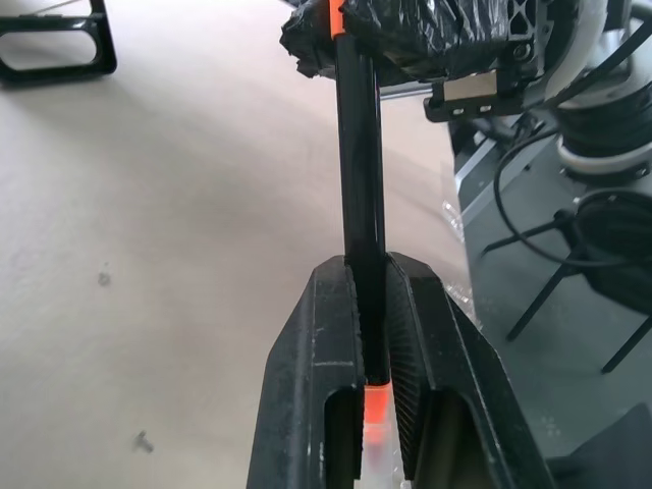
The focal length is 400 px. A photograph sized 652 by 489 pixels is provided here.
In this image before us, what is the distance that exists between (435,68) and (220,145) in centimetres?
22.6

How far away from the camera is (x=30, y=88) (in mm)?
240

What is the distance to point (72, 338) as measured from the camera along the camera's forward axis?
164 mm

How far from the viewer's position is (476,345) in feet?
0.21

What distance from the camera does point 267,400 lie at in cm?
6.0

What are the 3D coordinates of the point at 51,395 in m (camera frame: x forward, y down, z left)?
(0.147, 0.055, 0.102)

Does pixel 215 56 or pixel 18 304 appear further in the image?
pixel 215 56

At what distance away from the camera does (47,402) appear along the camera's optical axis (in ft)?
0.48

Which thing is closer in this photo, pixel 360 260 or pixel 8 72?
pixel 360 260

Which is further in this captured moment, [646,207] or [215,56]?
[215,56]

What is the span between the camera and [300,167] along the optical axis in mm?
315

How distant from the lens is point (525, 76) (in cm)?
13.2

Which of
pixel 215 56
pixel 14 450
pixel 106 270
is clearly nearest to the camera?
pixel 14 450

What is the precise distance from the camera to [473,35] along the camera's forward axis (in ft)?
0.29

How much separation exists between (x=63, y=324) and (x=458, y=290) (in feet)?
0.80

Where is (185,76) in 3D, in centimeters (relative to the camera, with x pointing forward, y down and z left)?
(32.3, -13.8, 11.4)

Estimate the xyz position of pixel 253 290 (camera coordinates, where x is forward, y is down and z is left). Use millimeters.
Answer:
(220, 24, 40)

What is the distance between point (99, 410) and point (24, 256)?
0.08 m

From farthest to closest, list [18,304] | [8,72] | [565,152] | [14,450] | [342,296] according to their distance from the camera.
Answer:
[565,152], [8,72], [18,304], [14,450], [342,296]

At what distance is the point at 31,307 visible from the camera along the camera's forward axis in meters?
0.16

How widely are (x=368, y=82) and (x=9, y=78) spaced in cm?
24.6

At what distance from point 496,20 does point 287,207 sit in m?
0.20

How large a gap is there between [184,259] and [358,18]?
0.16 m
